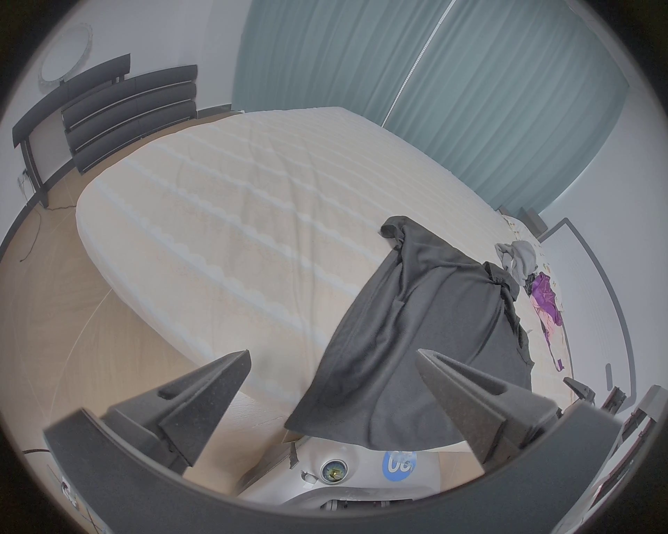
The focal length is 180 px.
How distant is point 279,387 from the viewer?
0.155m

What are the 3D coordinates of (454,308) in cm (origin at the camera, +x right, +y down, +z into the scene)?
(22.4, 7.6, 28.9)

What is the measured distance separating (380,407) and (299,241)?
235 millimetres

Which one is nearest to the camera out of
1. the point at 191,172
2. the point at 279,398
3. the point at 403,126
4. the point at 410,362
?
the point at 279,398

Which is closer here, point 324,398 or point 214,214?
point 324,398

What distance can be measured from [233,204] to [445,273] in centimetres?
39.1

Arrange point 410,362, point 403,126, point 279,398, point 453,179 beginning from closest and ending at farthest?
point 279,398, point 410,362, point 453,179, point 403,126

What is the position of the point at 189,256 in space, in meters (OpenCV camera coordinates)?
(-0.174, -0.013, 0.181)

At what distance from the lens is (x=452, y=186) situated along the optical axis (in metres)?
0.781

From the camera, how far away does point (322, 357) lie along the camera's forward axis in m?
0.181

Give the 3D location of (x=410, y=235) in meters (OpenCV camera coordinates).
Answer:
(0.143, -0.058, 0.315)

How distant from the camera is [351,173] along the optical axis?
1.367 feet

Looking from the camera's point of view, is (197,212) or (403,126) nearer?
(197,212)

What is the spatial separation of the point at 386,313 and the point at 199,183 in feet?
1.162

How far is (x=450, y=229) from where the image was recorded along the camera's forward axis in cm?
46.2

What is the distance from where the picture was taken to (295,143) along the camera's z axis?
41.9 cm

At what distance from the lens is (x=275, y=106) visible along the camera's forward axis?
1.347 meters

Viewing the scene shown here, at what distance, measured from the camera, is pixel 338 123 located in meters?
0.681

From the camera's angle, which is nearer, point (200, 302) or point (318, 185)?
point (200, 302)

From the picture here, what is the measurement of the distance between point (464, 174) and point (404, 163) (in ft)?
3.512

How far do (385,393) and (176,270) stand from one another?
27.9 cm

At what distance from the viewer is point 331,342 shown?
0.191m

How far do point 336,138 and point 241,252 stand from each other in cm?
55.5
